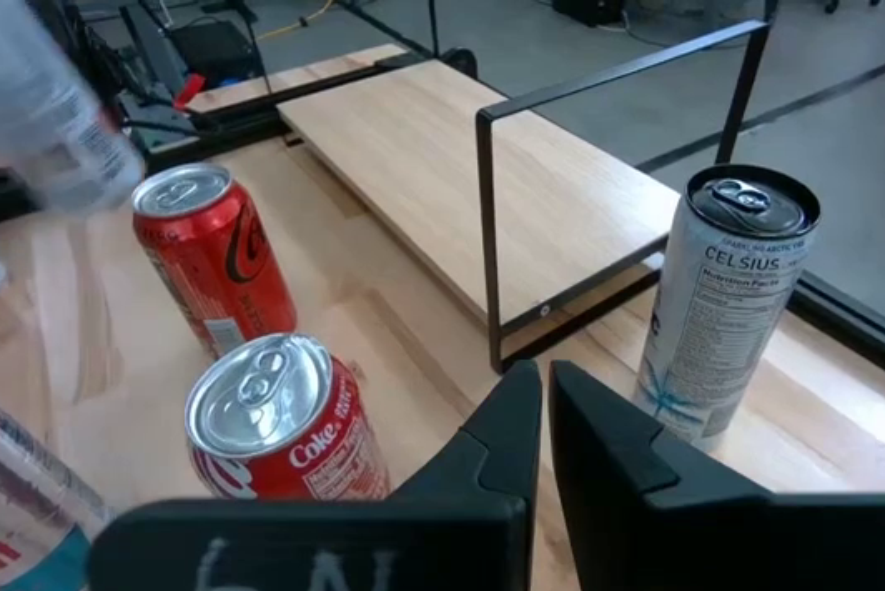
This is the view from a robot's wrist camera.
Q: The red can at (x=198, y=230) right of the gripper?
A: no
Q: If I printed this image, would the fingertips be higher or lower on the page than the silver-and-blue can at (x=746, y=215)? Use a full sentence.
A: In the image, the fingertips appear lower than the silver-and-blue can at (x=746, y=215).
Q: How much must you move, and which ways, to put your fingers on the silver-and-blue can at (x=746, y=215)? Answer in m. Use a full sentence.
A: The move that takes the tool tip to the silver-and-blue can at (x=746, y=215), in its own frame, is 0.087 m right, 0.010 m up and 0.117 m forward.
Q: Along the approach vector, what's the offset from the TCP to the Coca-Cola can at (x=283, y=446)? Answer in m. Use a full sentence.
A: The forward distance from the fingertips along the tool axis to the Coca-Cola can at (x=283, y=446) is 0.060 m.
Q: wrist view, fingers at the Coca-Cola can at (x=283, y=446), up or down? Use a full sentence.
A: In the wrist camera image, pointing straight at the Coca-Cola can at (x=283, y=446) requires the gripper to move down.
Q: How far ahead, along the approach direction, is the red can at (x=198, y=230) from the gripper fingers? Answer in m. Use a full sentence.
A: Along where the gripper points, the separation between its tips and the red can at (x=198, y=230) is 0.193 m.
